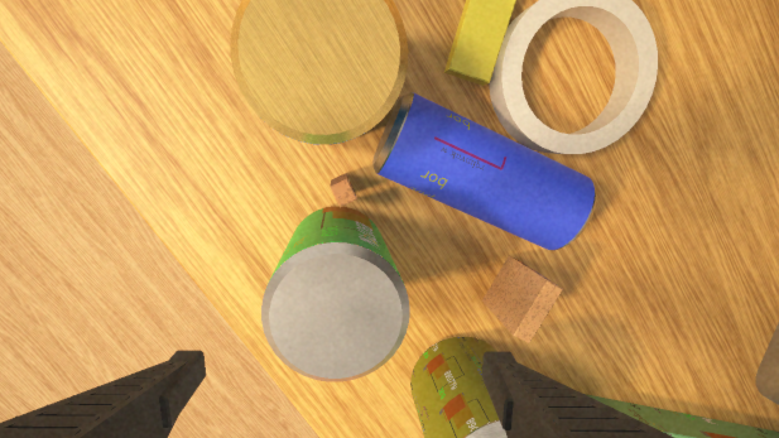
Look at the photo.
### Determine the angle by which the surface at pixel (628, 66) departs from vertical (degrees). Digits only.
0

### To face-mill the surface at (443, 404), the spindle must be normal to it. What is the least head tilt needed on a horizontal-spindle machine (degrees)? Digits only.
0

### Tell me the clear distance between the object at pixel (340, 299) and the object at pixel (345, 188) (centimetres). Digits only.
0.6

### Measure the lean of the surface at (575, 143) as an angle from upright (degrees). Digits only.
90

